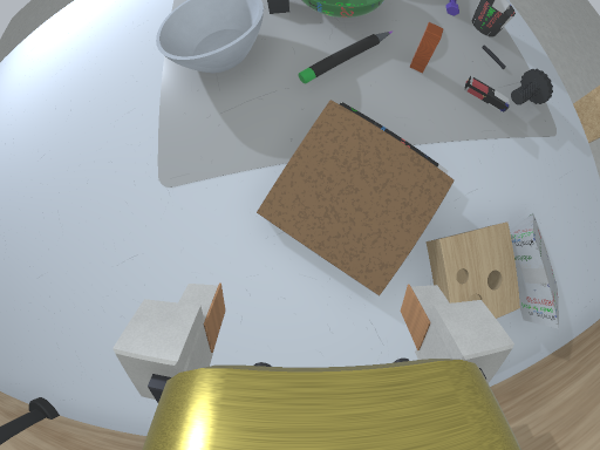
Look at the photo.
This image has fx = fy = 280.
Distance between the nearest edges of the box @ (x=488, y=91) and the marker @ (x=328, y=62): 11.0 cm
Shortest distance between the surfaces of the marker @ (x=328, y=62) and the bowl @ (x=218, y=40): 6.2 cm
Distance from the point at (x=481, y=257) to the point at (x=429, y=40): 22.1 cm
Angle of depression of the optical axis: 82 deg
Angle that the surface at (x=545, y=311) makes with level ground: 90 deg
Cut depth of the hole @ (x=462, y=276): 0.5 cm
